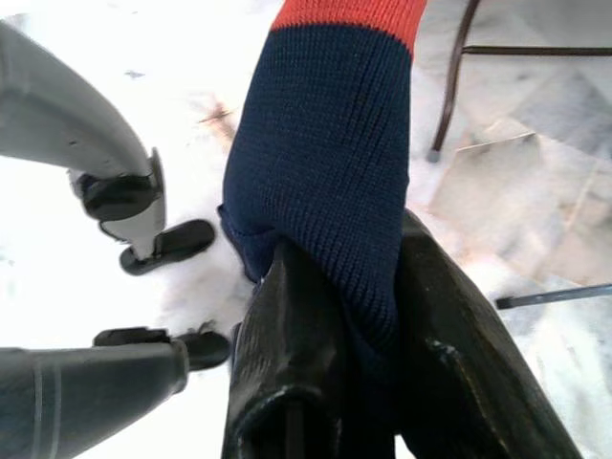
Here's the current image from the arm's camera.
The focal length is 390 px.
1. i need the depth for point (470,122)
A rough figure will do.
Approximately 35 inches.
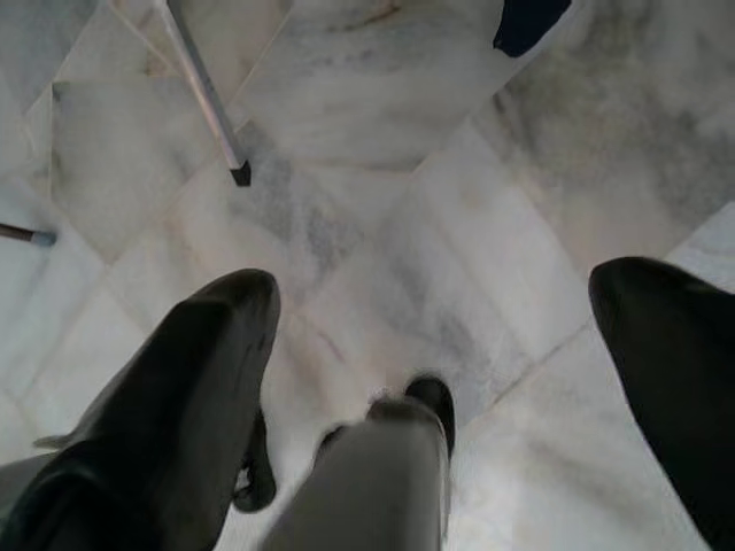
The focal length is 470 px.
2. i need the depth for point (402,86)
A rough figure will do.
Approximately 26 inches.
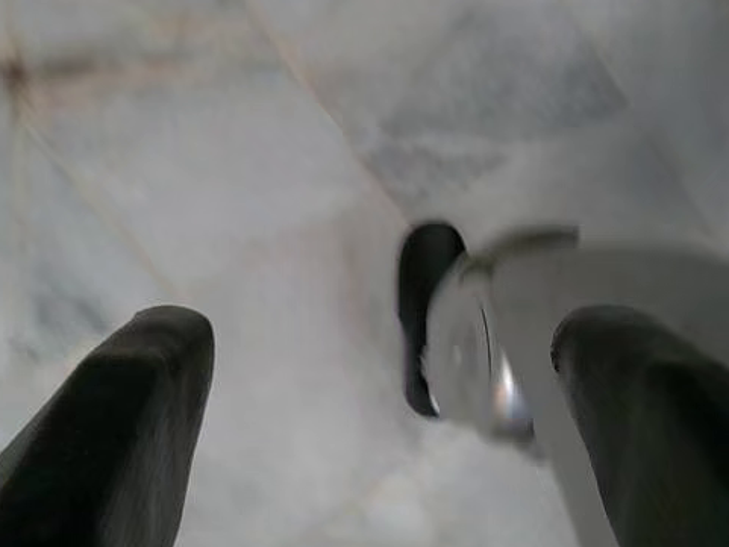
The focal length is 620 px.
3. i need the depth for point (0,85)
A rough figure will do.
Approximately 23 inches.
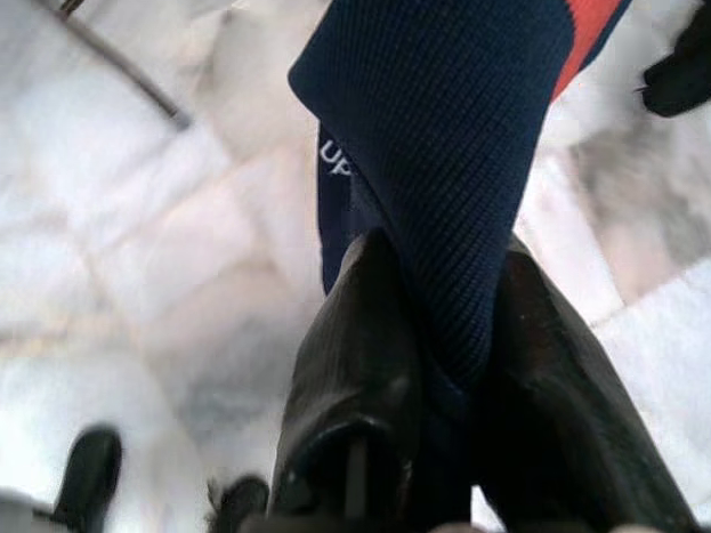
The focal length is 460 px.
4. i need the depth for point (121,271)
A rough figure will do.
Approximately 29 inches.
